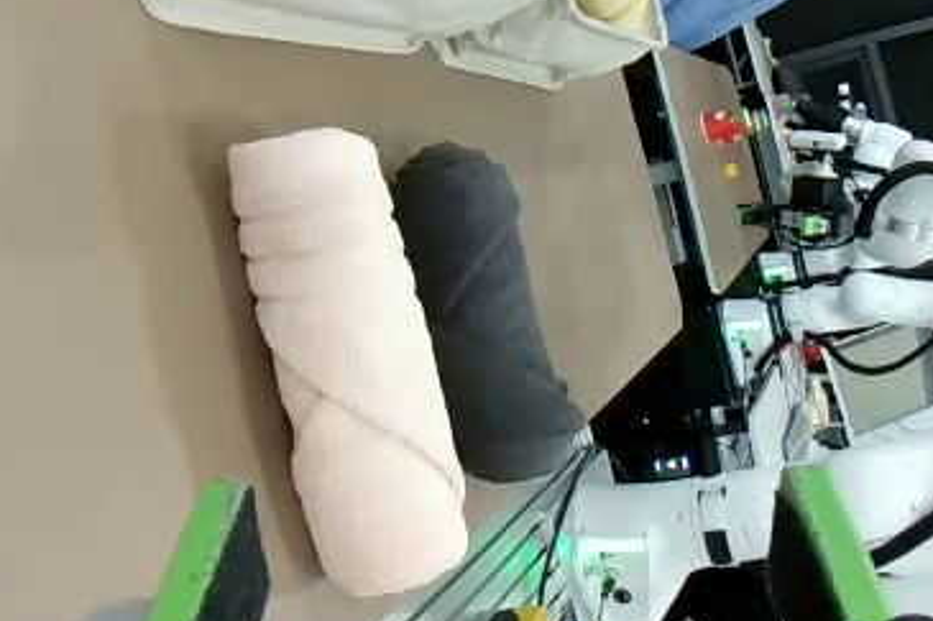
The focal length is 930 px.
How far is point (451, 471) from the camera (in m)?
0.426
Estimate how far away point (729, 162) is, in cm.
236.5
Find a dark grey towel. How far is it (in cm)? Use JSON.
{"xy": [515, 417], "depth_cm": 53.9}
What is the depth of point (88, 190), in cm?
35.2
